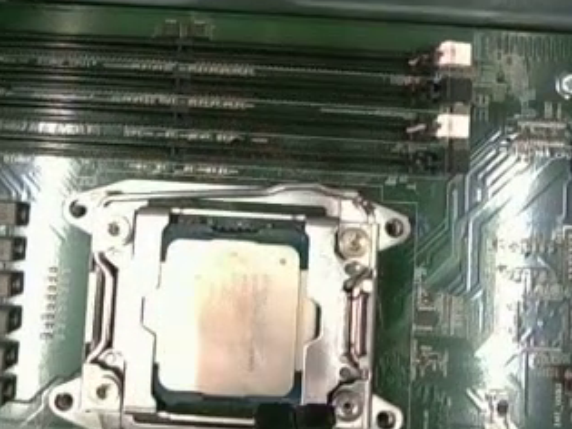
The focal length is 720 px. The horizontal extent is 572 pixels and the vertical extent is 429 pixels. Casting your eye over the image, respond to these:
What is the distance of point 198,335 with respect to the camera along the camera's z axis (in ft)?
0.676

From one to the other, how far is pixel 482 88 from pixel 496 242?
0.154 ft

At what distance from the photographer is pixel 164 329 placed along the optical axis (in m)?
0.206

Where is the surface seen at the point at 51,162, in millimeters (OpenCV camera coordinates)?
(-70, -15, 212)

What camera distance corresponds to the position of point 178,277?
206 mm

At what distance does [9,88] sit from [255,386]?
11.3cm

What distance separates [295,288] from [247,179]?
0.035 meters

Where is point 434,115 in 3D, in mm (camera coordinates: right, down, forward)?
(42, -28, 207)

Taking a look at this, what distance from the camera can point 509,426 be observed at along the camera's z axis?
0.219 meters

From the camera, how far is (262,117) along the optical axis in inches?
8.43

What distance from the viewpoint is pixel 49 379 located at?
0.211 metres

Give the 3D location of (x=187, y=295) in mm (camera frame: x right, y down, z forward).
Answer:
(-28, 23, 206)

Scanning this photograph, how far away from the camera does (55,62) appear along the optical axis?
8.30 inches

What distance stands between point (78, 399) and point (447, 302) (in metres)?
0.111

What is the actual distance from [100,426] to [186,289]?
4.7 centimetres

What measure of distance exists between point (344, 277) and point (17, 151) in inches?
4.06

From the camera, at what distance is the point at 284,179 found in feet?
0.704

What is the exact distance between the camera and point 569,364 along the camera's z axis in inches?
8.69
